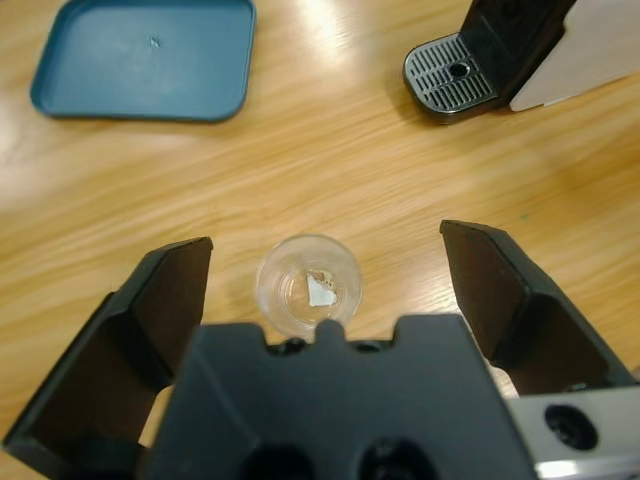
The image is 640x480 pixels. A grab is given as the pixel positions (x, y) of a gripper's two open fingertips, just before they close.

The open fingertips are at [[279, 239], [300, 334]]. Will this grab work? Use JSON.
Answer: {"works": true}

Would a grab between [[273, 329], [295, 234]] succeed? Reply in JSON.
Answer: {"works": true}

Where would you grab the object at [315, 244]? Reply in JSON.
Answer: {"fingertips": [[286, 331], [297, 234]]}

